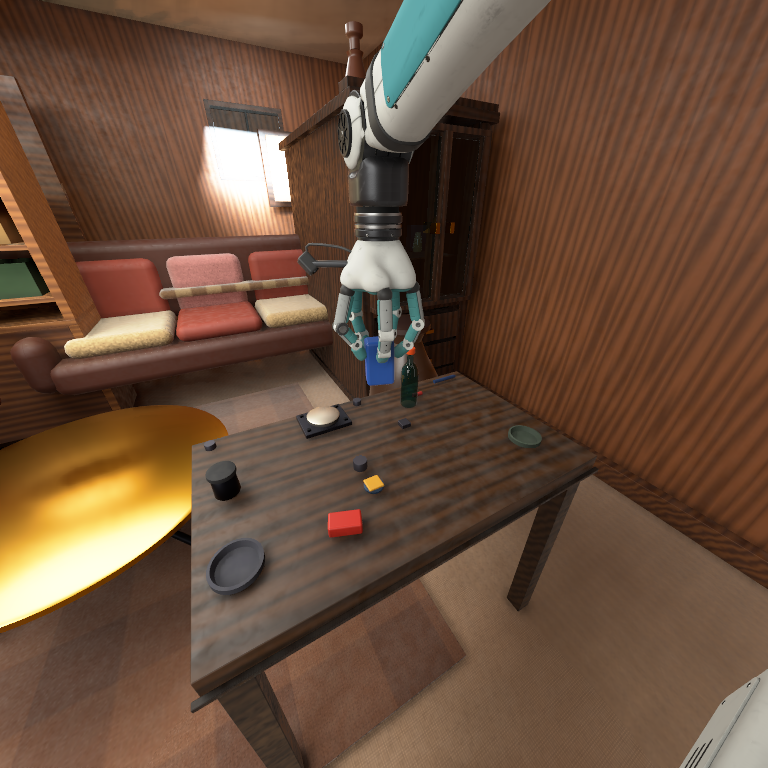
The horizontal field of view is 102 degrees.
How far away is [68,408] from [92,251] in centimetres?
114.2

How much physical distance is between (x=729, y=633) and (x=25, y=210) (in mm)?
3851

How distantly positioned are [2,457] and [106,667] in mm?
1027

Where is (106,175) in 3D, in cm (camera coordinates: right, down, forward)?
(-238.9, -179.5, 264.9)

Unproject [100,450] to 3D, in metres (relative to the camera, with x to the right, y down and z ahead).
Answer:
(-1.294, 0.304, 1.405)

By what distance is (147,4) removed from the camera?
2.198m

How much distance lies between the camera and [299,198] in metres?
2.584

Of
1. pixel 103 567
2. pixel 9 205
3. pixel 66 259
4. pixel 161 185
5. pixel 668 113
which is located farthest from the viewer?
pixel 161 185

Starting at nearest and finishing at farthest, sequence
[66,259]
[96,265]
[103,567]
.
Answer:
[103,567] → [66,259] → [96,265]

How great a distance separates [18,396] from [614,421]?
12.029 ft

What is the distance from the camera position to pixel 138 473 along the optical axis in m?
1.279

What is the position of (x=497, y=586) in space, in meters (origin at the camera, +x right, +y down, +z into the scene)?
(0.484, 0.864, 1.313)

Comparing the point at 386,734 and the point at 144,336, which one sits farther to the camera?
the point at 144,336

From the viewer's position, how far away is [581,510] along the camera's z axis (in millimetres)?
1644

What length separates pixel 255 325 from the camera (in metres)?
2.413

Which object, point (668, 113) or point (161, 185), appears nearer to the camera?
point (668, 113)

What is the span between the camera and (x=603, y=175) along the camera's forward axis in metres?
1.510

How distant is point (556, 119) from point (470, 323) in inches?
51.54

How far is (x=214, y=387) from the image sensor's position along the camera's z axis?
282.3cm

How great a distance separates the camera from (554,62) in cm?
158.0

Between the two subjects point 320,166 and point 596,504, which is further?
point 320,166

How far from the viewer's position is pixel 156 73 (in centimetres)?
254.0

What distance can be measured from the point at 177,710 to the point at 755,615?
214.0 cm
